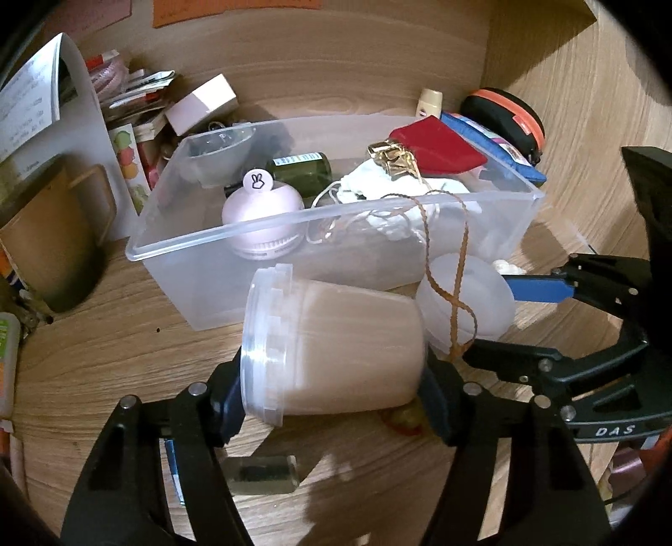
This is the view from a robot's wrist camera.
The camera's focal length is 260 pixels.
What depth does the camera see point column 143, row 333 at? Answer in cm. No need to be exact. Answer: ~14 centimetres
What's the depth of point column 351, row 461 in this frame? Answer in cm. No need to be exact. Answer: ~10 centimetres
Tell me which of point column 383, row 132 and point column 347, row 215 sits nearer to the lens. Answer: point column 347, row 215
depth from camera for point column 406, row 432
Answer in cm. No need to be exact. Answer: ~10 centimetres
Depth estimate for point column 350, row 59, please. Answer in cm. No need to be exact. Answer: ~26 centimetres
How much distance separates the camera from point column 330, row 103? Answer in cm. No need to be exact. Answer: ~31 centimetres
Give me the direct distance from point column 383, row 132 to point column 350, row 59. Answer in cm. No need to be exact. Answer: ~15 centimetres
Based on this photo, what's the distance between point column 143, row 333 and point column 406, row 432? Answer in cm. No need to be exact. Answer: ~17 centimetres
